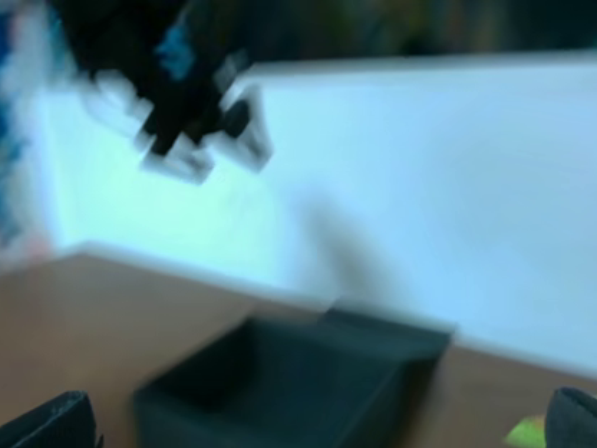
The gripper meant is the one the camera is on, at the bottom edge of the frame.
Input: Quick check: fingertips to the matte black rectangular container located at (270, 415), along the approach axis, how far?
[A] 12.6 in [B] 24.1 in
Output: [A]
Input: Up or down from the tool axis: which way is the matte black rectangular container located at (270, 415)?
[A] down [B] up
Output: [A]
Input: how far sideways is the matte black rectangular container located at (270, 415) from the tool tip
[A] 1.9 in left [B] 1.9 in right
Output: [A]
